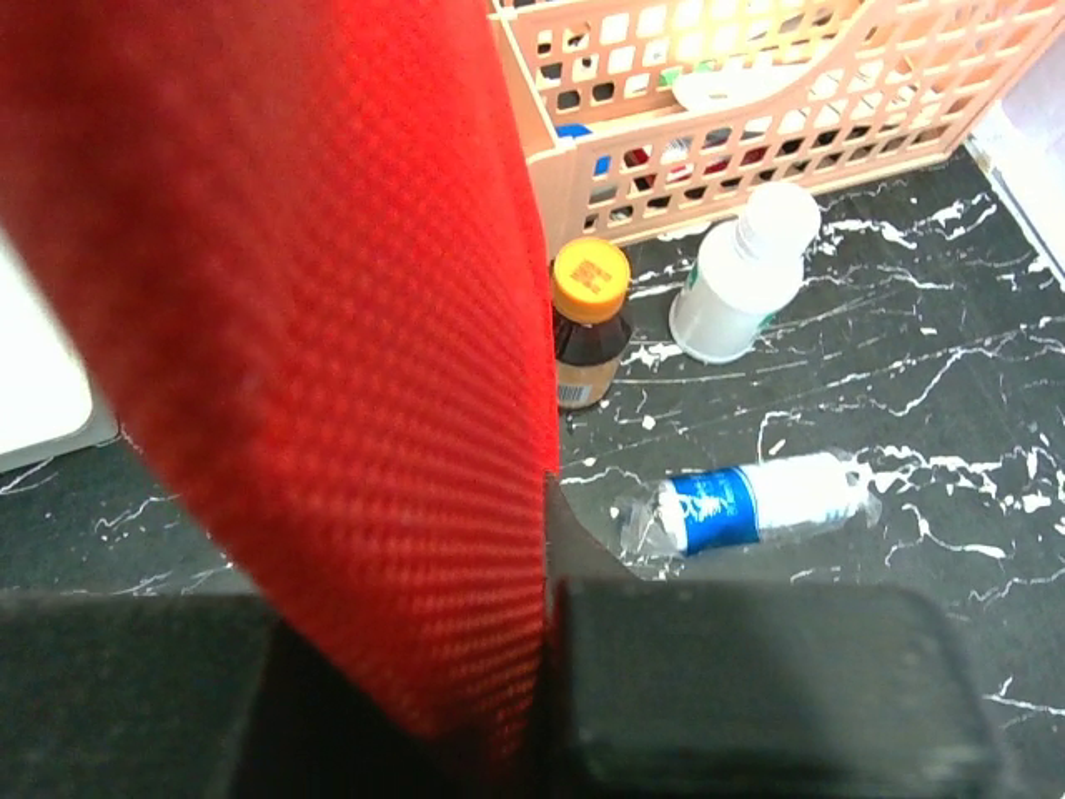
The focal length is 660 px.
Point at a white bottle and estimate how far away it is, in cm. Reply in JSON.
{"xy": [744, 275], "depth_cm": 27.3}
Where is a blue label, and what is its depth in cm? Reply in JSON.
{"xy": [716, 500], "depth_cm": 28.3}
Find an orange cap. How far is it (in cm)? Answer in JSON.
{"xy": [589, 275], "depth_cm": 24.1}
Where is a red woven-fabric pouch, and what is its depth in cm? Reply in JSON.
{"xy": [268, 208], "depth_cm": 4.0}
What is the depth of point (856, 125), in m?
0.333
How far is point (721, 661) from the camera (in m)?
0.032
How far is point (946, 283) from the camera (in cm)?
36.3
